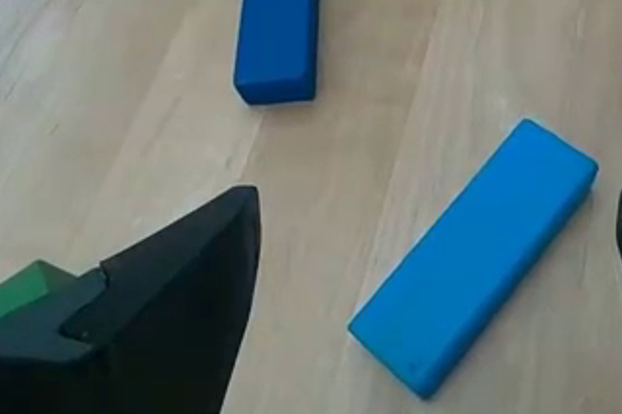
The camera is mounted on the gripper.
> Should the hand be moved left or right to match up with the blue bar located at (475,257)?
The blue bar located at (475,257)? right.
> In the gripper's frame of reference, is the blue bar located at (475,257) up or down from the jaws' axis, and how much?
It's 3.4 cm down in the gripper's frame.
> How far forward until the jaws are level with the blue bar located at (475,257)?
Something like 4.2 cm.
